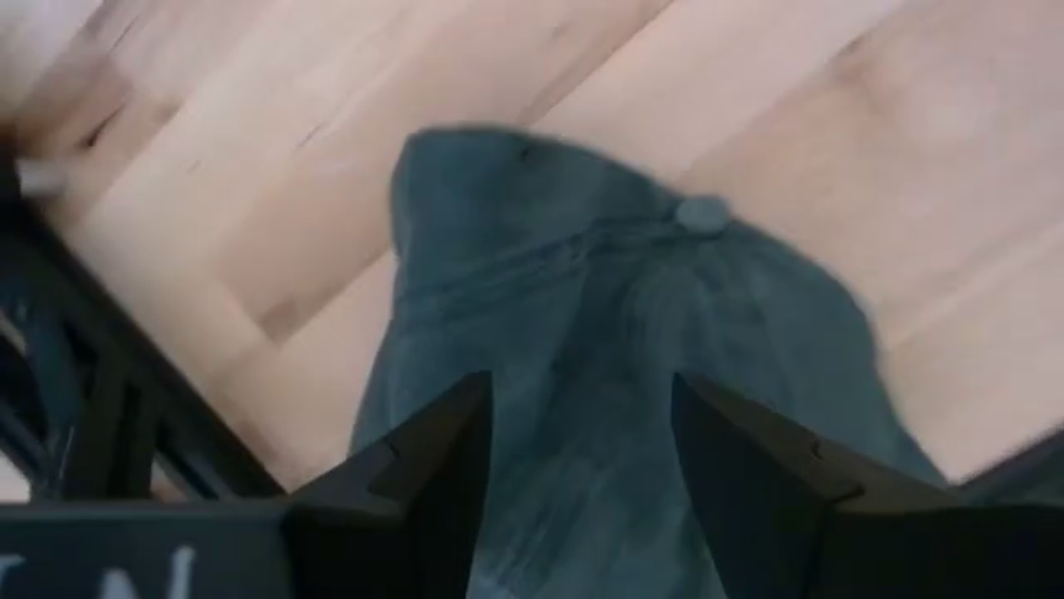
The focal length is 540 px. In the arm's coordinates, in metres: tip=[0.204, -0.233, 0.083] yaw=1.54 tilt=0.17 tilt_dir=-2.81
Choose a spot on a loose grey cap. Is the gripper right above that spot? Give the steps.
Loose grey cap: pixel (632, 366)
Where the gripper would land: (580, 313)
Offset right in the picture ≈ 0.020 m
Offset up in the picture ≈ -0.020 m
Picture right, in the arm's axes = (cos(yaw), sin(yaw)) = (cos(1.54), sin(1.54)) = (0.031, 1.000)
Picture up, in the arm's axes = (-sin(yaw), cos(yaw)) = (-1.000, 0.031)
Move = offset right * picture right + offset up * picture up = 0.020 * (0.031, 1.000) + (-0.020) * (-1.000, 0.031) = (0.021, 0.019) m
Goal = tip + move = (0.204, -0.233) + (0.021, 0.019) = (0.225, -0.214) m
Length of the move = sqrt(0.021^2 + 0.019^2) = 0.028 m
Lined up (within 0.02 m)? 0.028 >= 0.02, so no
